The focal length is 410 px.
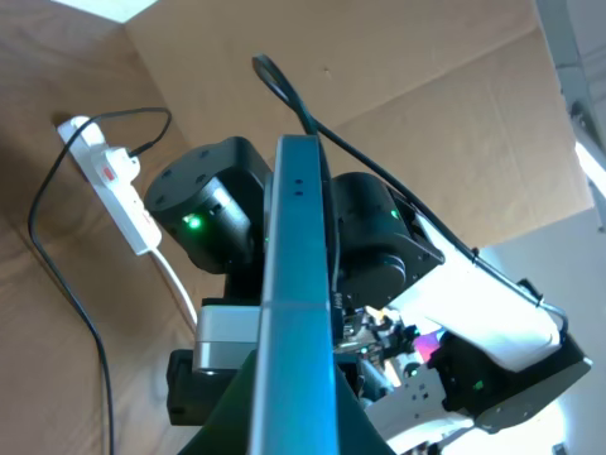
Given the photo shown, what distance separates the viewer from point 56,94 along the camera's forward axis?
561mm

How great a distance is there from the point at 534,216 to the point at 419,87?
39.3cm

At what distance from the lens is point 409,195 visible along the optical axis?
0.307m

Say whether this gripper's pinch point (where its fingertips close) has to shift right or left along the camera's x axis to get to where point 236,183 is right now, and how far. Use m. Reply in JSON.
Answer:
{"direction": "left", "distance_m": 0.033}

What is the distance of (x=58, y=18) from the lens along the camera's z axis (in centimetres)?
65.3

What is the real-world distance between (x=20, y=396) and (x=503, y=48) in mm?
956

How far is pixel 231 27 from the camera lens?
0.867 m

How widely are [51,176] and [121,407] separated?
0.931ft

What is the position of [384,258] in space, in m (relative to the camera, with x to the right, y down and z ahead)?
(0.047, 0.018, 0.243)

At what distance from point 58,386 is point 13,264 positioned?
0.125m

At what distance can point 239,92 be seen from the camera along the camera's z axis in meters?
0.914

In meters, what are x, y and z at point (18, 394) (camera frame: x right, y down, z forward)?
(-0.244, 0.144, 0.338)

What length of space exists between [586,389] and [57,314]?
5.100 m

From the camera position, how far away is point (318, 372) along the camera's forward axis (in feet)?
0.205

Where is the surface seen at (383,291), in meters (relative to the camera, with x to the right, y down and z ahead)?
(0.049, 0.039, 0.255)

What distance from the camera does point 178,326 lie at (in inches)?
24.29

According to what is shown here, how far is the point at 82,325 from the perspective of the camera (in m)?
0.437

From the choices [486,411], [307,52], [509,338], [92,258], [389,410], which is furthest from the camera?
[307,52]

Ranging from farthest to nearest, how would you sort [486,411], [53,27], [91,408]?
[53,27] → [91,408] → [486,411]

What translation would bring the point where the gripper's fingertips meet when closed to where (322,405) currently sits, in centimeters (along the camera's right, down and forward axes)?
(0.8, -0.9, -3.6)

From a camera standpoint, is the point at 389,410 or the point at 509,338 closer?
the point at 509,338

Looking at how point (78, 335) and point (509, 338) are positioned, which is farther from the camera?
point (78, 335)

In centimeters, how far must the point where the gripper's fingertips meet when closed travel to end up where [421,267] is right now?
18.6

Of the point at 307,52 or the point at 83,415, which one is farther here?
the point at 307,52

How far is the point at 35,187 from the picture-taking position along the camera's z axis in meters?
0.455

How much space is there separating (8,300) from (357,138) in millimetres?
734

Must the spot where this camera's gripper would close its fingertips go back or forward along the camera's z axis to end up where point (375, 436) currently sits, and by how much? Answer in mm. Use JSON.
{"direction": "back", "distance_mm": 36}
